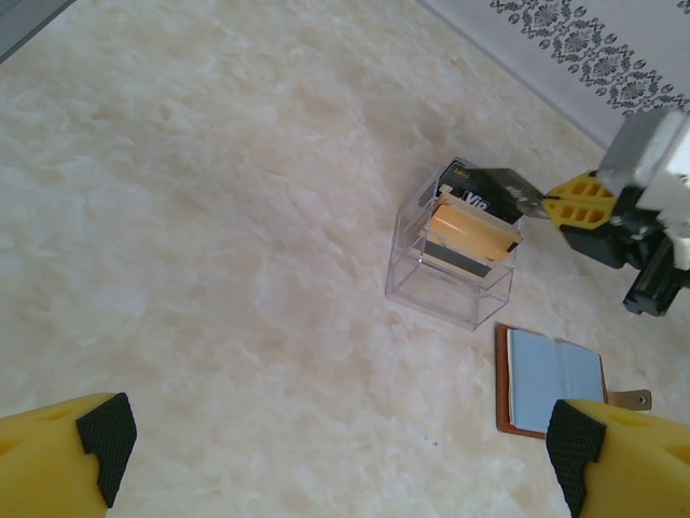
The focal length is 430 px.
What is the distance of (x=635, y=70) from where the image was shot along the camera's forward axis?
0.597 m

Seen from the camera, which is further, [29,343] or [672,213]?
[29,343]

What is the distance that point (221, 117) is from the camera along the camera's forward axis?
1.234ft

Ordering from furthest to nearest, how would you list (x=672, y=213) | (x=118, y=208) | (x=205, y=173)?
(x=205, y=173), (x=118, y=208), (x=672, y=213)

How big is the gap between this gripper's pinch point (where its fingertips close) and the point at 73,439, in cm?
5.2

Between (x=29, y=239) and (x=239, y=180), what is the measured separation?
0.515 ft

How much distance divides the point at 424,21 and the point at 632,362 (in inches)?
20.15

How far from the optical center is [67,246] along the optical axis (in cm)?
28.7

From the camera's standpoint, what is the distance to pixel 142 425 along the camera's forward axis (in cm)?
27.1

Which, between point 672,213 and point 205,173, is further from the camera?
point 205,173

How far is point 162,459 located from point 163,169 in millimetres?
212

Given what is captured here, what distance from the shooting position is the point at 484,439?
38.3 centimetres

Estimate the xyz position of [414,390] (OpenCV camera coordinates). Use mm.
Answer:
(67, 111, 368)

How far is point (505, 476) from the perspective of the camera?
0.379 meters

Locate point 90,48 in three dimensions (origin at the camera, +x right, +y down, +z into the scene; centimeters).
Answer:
(-20.3, -17.5, 34.3)

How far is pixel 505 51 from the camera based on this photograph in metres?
0.623

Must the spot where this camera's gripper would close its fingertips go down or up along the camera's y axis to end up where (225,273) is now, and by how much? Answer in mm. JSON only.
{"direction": "up", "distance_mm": 26}

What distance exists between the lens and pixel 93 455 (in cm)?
8.1

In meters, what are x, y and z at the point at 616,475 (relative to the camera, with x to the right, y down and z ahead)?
(0.049, 0.037, 0.073)

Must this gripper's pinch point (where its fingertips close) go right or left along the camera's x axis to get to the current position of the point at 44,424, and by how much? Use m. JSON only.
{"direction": "left", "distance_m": 0.053}

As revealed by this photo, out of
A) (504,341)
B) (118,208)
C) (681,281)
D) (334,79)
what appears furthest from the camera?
(334,79)

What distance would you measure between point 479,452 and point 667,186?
0.270 m

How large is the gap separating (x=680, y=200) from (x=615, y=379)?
1.177ft

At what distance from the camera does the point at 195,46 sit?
15.33 inches

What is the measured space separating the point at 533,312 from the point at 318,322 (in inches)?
10.24

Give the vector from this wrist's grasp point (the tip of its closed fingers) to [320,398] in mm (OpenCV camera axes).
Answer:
(-14, 71, 235)
